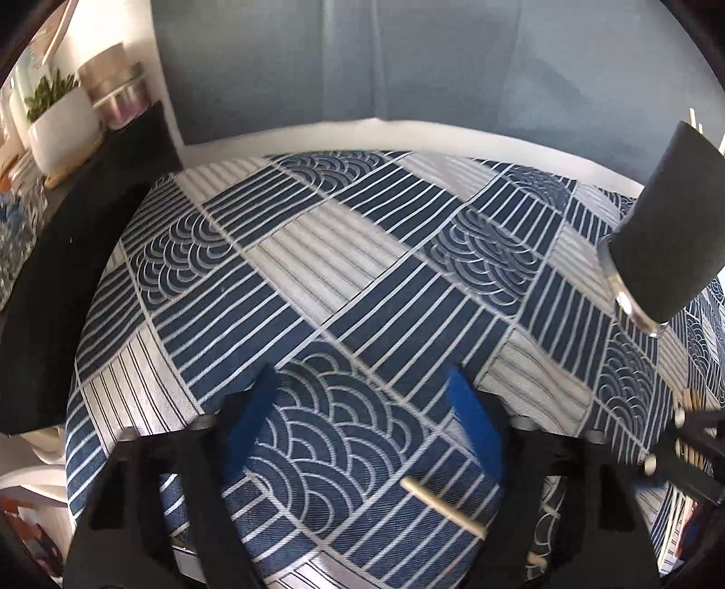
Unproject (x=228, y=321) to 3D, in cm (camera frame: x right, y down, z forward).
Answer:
(-7.1, 1.4, 13.8)

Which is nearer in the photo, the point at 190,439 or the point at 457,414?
the point at 190,439

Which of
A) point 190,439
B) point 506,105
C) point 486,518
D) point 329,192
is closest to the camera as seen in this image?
point 190,439

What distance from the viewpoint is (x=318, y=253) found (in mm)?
166

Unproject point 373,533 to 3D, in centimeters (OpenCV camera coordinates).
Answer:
(0.5, 10.2, 8.7)

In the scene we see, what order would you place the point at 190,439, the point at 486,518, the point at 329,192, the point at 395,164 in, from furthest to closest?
the point at 395,164
the point at 329,192
the point at 486,518
the point at 190,439

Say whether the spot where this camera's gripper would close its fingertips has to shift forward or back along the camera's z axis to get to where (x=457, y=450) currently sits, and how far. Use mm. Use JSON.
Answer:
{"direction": "back", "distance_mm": 22}

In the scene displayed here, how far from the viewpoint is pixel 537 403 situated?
0.393ft

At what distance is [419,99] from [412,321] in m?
0.26

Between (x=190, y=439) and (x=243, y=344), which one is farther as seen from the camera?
(x=243, y=344)

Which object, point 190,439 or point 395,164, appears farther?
point 395,164

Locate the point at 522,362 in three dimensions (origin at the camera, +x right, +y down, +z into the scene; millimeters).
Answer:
(89, 37, 133)

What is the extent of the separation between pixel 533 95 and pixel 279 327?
37.5 centimetres

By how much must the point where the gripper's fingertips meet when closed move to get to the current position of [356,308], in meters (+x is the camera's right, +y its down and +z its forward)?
(-0.003, -0.028, 0.016)

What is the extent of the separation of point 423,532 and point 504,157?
0.40 metres

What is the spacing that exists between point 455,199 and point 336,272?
11.6 cm

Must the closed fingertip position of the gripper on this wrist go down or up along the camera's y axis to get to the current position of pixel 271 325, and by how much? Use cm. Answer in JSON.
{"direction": "up", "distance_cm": 1.9}

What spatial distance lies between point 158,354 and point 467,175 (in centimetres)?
27.4

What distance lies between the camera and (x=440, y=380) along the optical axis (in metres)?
0.13

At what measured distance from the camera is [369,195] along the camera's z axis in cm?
20.0

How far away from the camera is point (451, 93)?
0.24m

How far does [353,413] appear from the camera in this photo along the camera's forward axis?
0.12 metres

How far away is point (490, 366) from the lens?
131mm

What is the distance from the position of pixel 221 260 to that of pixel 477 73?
1.036 ft

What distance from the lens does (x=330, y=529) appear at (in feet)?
0.28

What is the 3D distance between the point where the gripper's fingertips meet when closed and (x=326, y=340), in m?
0.02

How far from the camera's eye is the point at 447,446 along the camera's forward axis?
110mm
